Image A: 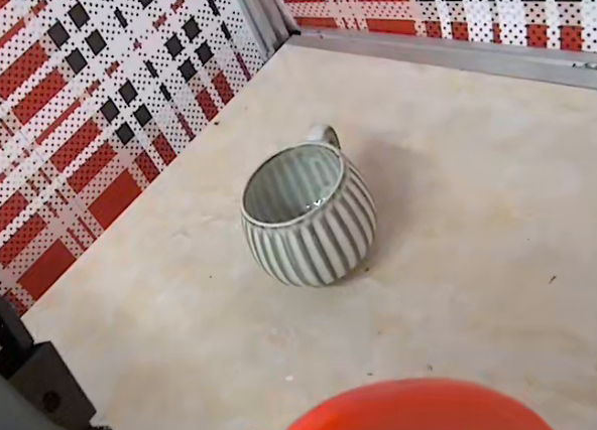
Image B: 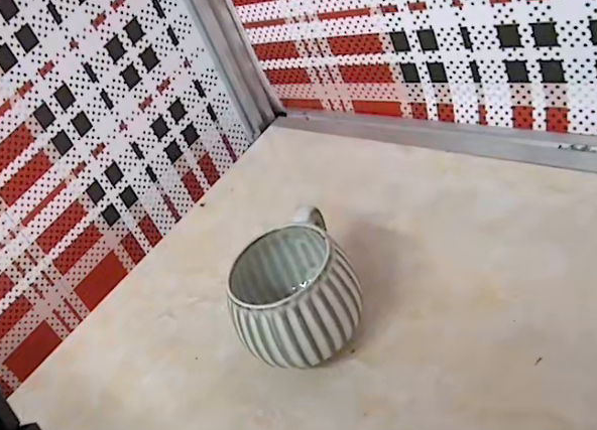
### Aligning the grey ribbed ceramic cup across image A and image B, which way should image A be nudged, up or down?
down

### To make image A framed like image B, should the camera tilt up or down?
up

